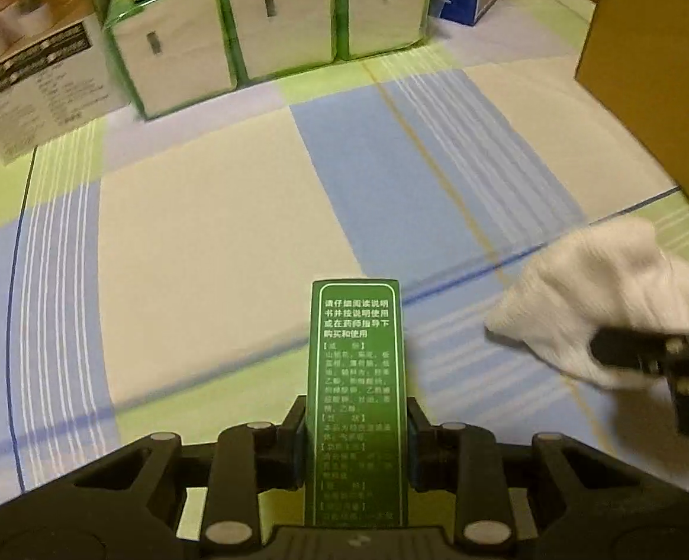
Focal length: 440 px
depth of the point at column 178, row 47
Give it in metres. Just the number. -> 0.265
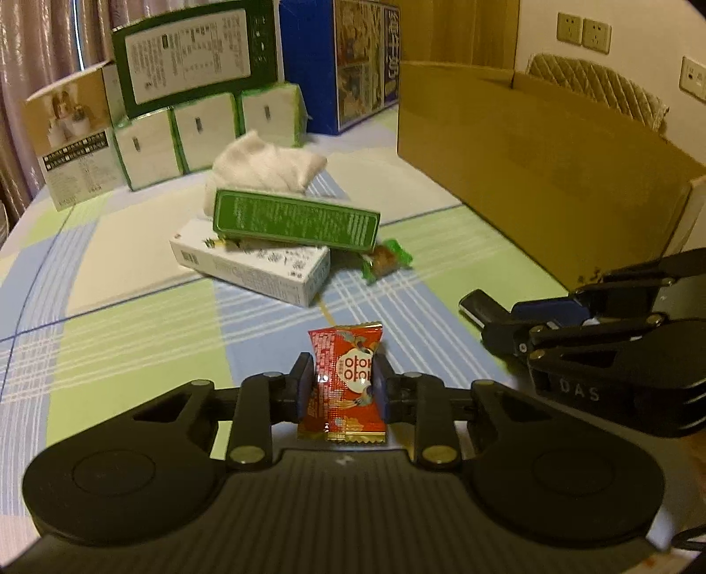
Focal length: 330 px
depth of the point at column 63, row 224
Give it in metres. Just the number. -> 0.316
